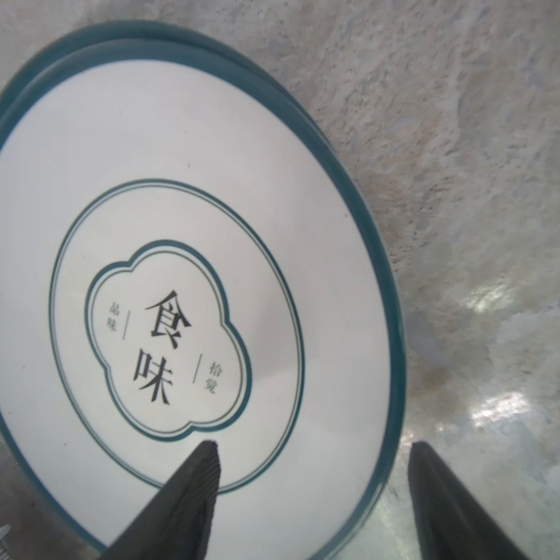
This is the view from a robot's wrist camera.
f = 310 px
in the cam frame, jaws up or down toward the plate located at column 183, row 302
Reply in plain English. Nudge it up.
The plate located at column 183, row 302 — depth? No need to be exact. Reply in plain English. About 12 cm from the camera.
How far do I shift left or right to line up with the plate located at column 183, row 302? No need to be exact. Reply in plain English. Should be 5 cm to the left.
